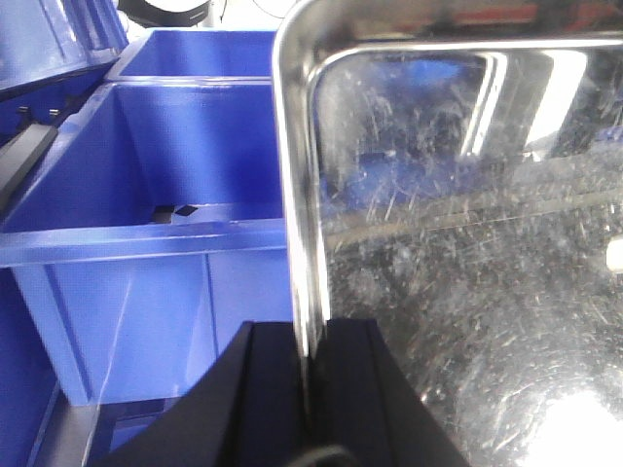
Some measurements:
range to the spot at pixel (x=248, y=372):
10 cm.
depth at the spot at pixel (x=457, y=28):
17 cm.
the spot at pixel (x=594, y=355) distance to camera:
18 cm.
closest between the spot at pixel (x=188, y=187) and the spot at pixel (x=152, y=88):
The spot at pixel (x=152, y=88).
